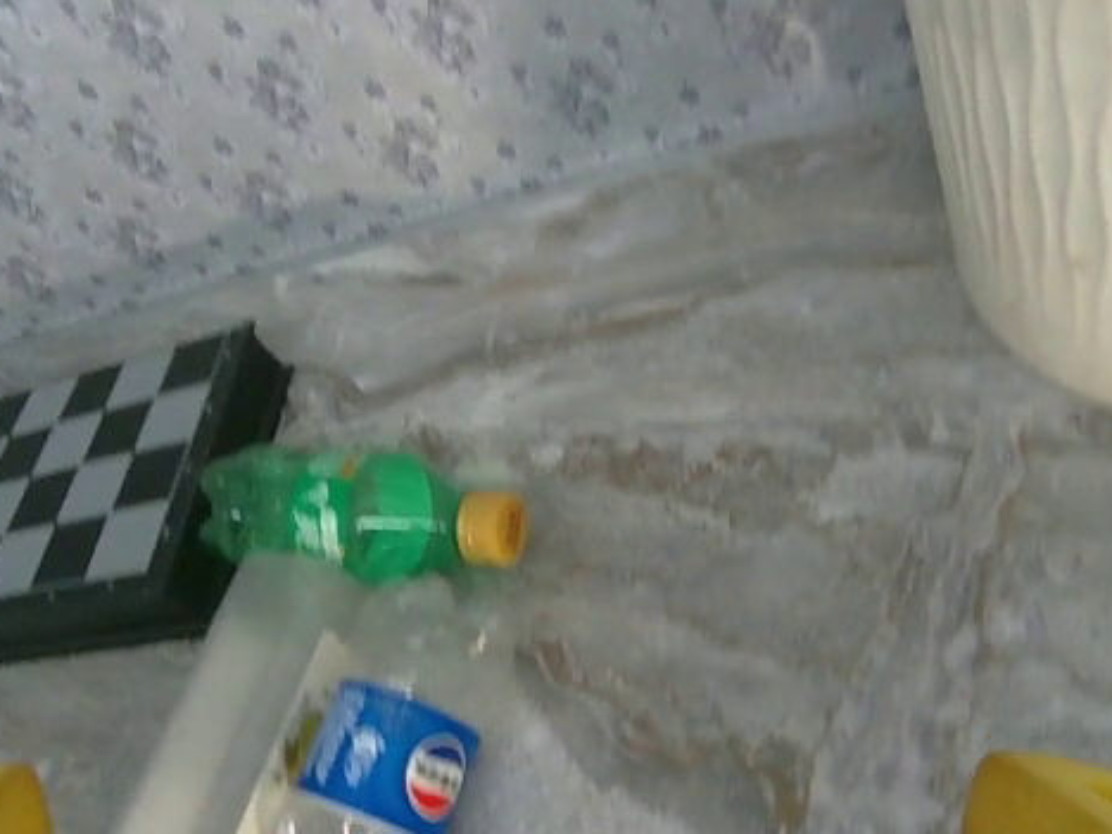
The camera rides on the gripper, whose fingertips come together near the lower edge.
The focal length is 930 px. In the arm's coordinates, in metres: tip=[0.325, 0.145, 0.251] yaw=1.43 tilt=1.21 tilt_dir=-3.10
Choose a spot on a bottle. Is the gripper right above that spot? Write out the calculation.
Bottle: at (378, 514)
Spot straight below the gripper: below the picture
Error right in the picture ~ -0.135 m
Error up in the picture ~ 0.202 m
Picture right, in the arm's axes = (cos(yaw), sin(yaw)) = (cos(1.43), sin(1.43)) = (0.140, 0.990)
Picture up, in the arm's axes = (-sin(yaw), cos(yaw)) = (-0.990, 0.140)
Move = error right * picture right + error up * picture up = -0.135 * (0.140, 0.990) + 0.202 * (-0.990, 0.140) = (-0.219, -0.105) m
Target = tip + move = (0.325, 0.145) + (-0.219, -0.105) = (0.106, 0.040) m
Distance to move = sqrt((-0.219)**2 + (-0.105)**2) = 0.243 m
Lined up (within 0.02 m)? 0.243 >= 0.02, so no
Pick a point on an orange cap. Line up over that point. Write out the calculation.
Orange cap: at (493, 519)
Spot straight below the gripper: below the picture
Error right in the picture ~ -0.088 m
Error up in the picture ~ 0.192 m
Picture right, in the arm's axes = (cos(yaw), sin(yaw)) = (cos(1.43), sin(1.43)) = (0.140, 0.990)
Picture up, in the arm's axes = (-sin(yaw), cos(yaw)) = (-0.990, 0.140)
Move = error right * picture right + error up * picture up = -0.088 * (0.140, 0.990) + 0.192 * (-0.990, 0.140) = (-0.202, -0.060) m
Target = tip + move = (0.325, 0.145) + (-0.202, -0.060) = (0.123, 0.085) m
Distance to move = sqrt((-0.202)**2 + (-0.060)**2) = 0.211 m
Lined up before moving (within 0.02 m)? 0.211 >= 0.02, so no
